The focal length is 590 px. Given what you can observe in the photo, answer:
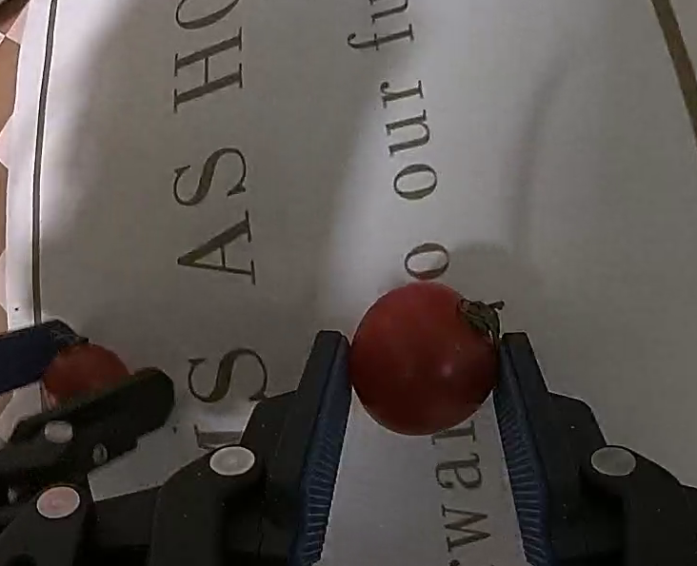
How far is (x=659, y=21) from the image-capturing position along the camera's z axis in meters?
0.124

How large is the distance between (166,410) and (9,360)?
0.179ft

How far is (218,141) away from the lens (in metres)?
0.172

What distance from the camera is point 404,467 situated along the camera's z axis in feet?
0.472

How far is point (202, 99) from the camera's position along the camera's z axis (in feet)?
0.579

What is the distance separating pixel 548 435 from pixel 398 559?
0.258 feet

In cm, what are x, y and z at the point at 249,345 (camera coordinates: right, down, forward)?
(-2.8, 1.8, 16.3)

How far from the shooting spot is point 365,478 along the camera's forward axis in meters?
0.148

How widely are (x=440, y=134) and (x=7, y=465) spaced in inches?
5.07

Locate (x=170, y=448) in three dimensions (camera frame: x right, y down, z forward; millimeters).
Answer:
(-55, 52, 172)

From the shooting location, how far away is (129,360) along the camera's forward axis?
18.1 centimetres

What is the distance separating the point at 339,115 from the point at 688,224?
0.096 m

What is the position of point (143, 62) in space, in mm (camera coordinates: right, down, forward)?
(-75, -75, 189)

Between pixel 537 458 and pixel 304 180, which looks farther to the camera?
pixel 304 180

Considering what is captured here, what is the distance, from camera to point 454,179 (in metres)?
0.143

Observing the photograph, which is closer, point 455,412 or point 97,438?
point 455,412

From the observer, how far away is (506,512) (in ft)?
0.438

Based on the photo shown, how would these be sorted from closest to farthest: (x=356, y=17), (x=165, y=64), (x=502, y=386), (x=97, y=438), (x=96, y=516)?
(x=96, y=516), (x=502, y=386), (x=97, y=438), (x=356, y=17), (x=165, y=64)

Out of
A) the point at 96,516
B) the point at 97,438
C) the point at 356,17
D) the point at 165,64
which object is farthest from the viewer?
the point at 165,64

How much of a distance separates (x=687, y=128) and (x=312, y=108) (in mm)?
101

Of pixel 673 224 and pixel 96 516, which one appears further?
pixel 673 224

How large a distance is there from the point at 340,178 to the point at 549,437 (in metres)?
0.094

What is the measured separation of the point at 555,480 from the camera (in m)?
0.075
